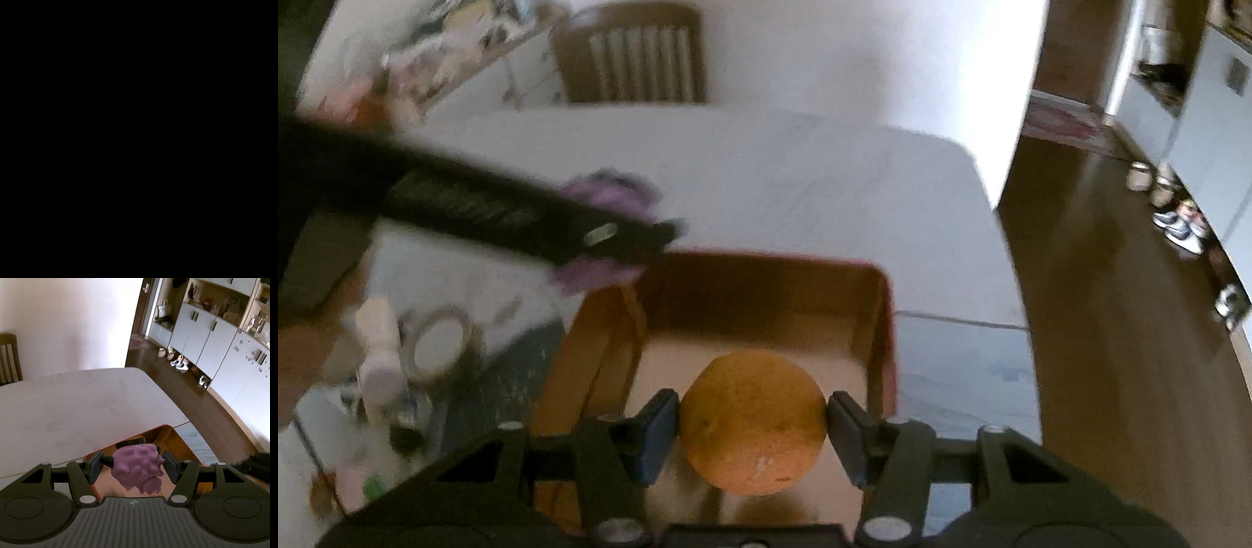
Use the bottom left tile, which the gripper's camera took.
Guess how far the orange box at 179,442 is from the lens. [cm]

28.4 cm from the camera.

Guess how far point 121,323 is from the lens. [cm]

102.6 cm from the camera.

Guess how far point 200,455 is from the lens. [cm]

33.8 cm from the camera.

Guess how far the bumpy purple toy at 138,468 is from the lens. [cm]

12.9 cm from the camera.

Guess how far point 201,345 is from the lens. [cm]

183.0 cm from the camera.

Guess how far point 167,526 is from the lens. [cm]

4.1 cm from the camera.

